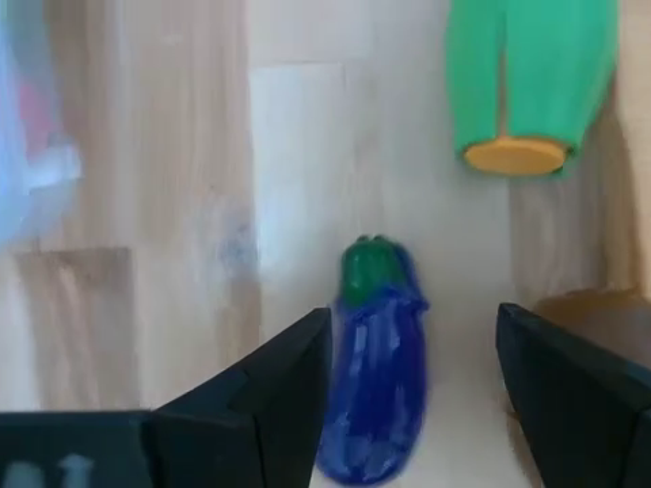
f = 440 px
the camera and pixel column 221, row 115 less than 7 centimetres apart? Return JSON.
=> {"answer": false}
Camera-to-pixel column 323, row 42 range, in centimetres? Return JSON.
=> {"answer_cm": 15.4}
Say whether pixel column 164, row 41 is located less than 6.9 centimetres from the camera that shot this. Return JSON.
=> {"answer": false}
